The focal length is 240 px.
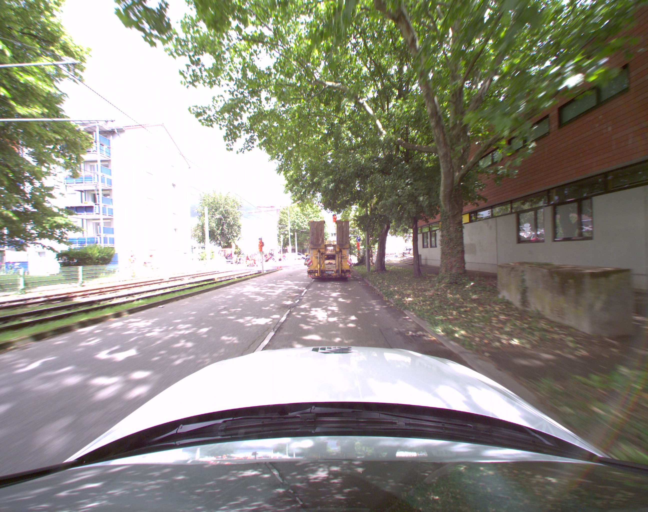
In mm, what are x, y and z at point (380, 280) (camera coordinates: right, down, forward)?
(2566, 1249, 11877)

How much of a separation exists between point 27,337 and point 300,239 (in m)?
55.9

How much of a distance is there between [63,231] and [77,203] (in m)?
12.7

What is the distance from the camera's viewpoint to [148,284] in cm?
1414

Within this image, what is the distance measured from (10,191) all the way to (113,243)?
1031 cm

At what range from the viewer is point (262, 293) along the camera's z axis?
973 centimetres

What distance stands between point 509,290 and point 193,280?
1798 cm

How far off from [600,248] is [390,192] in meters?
7.68

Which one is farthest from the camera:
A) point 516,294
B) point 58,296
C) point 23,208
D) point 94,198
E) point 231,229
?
point 231,229

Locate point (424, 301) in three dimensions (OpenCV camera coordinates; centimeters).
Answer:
(258, 123, 650)

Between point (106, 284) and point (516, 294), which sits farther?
point (106, 284)

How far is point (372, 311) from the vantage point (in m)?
6.61

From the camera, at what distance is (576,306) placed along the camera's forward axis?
4.05 m

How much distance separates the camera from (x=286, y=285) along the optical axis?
40.3 ft

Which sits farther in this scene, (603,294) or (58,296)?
(58,296)

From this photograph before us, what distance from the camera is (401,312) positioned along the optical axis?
6.40 meters

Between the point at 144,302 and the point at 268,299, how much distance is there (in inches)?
161

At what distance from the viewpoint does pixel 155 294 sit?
33.3 feet

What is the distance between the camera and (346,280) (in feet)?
48.4

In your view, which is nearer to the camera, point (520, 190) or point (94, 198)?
point (520, 190)

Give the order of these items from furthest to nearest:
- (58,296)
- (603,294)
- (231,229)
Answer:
(231,229)
(58,296)
(603,294)

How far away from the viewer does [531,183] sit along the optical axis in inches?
420

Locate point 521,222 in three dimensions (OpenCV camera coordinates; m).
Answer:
(9.67, -1.57, 12.16)
